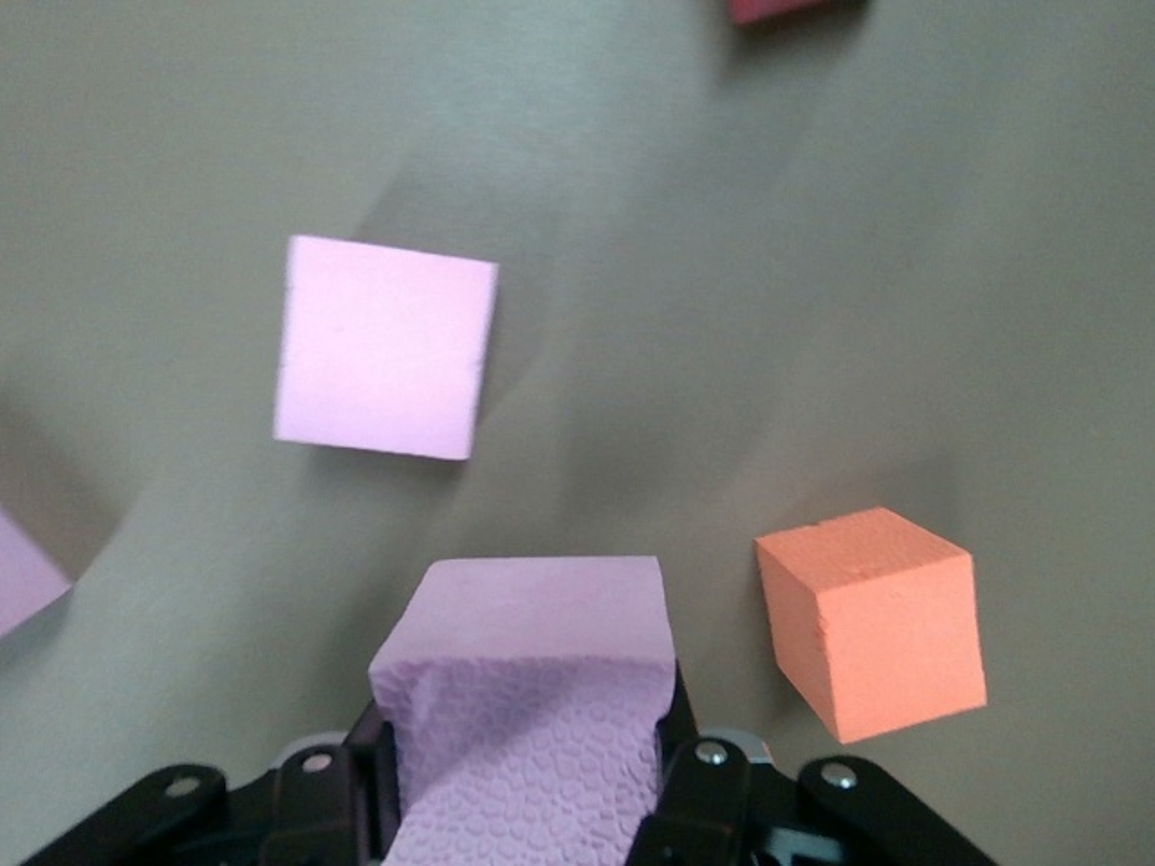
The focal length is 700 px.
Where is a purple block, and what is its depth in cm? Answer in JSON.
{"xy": [524, 672], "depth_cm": 13.0}
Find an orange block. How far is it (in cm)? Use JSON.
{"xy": [868, 594], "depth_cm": 24.5}
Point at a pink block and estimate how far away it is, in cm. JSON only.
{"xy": [387, 325], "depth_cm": 21.2}
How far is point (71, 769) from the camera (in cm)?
28.4
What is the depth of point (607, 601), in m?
0.159
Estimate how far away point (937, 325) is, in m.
0.294
